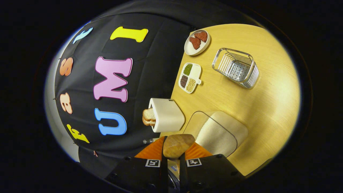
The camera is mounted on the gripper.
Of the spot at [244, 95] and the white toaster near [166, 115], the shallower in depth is the spot at [244, 95].
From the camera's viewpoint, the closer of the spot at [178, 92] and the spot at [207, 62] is the spot at [207, 62].
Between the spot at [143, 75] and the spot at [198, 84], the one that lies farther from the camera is the spot at [143, 75].
